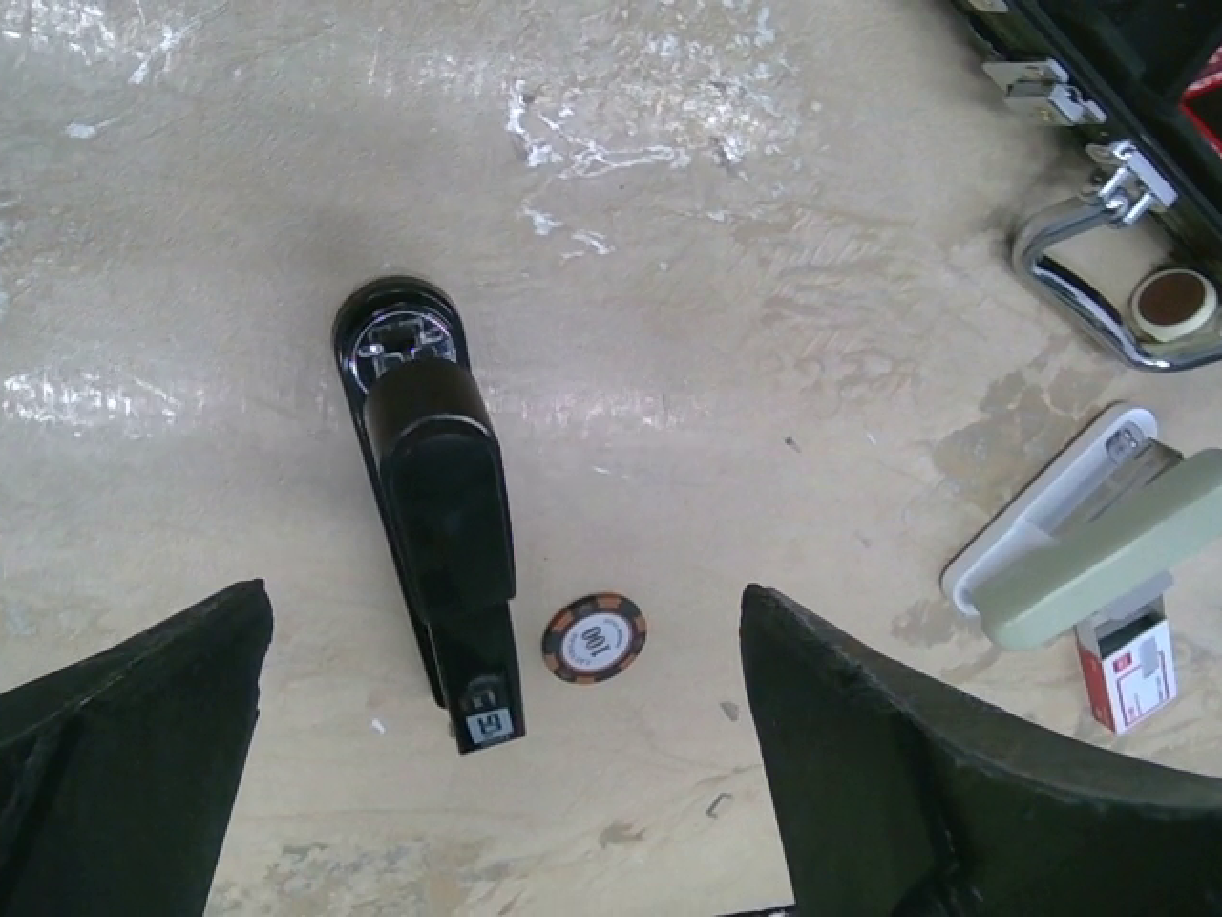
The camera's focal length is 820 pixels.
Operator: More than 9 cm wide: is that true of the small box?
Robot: nope
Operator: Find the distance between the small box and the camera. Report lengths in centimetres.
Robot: 38.2
